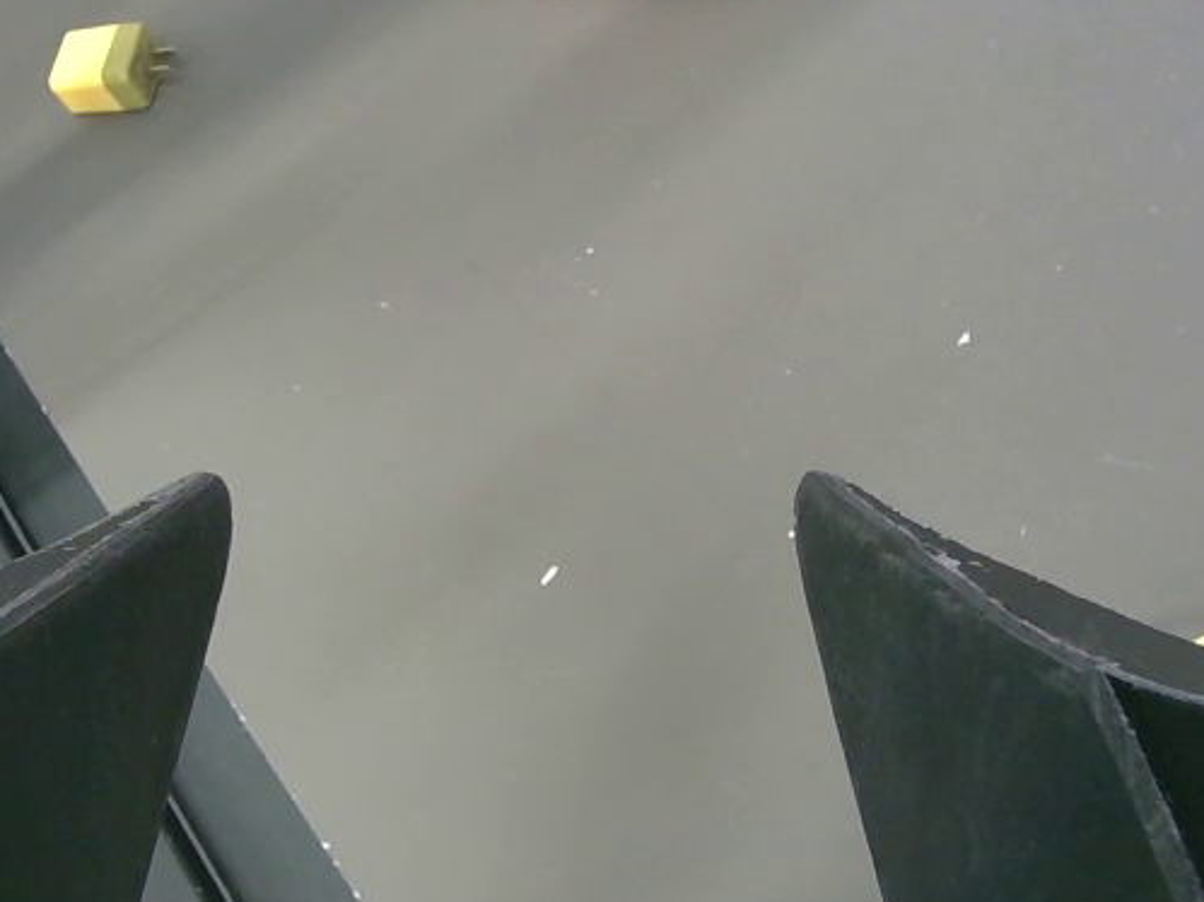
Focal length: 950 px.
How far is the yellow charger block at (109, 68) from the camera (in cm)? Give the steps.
Physical span: about 5.2 cm
Edges: (54, 68), (162, 68)
Apparent span = 162 - 54 = 108 px
Depth = focal length * physical span / apparent span = 950 * 5.2 / 108 = 45.7 cm
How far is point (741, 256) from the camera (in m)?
0.400
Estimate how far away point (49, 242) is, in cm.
46.1
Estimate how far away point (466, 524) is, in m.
0.363
